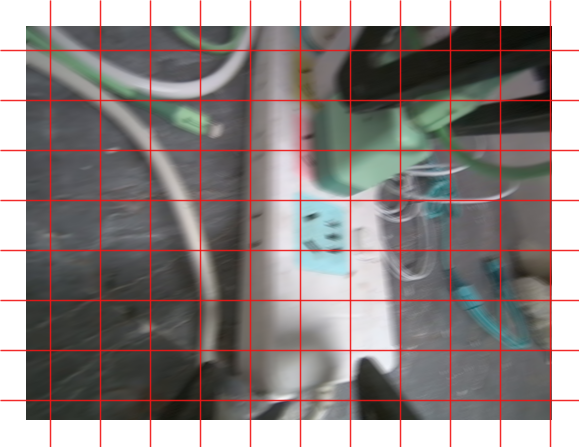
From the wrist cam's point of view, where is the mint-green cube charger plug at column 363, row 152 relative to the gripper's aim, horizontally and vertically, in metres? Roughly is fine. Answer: right 0.03; up 0.07
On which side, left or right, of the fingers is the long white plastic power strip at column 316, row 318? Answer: right
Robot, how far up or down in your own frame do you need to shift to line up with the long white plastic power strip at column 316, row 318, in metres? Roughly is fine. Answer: up 0.01
